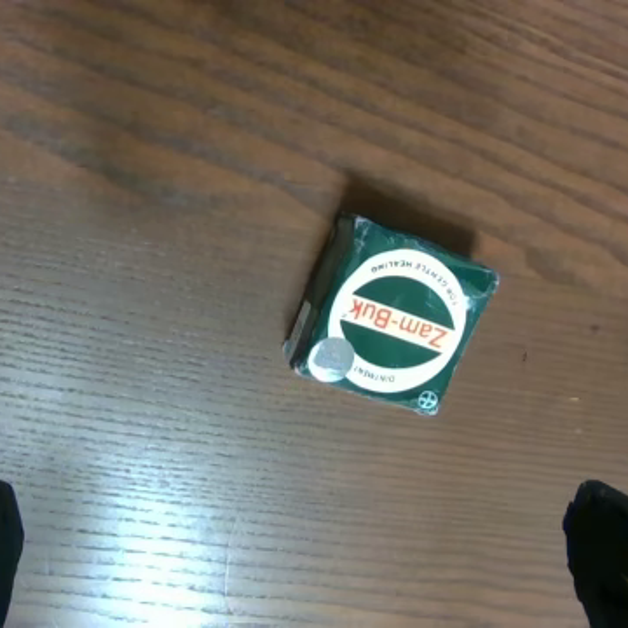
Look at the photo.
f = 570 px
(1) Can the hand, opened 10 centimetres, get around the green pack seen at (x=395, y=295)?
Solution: yes
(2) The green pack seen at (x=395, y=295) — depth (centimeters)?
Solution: 20.9
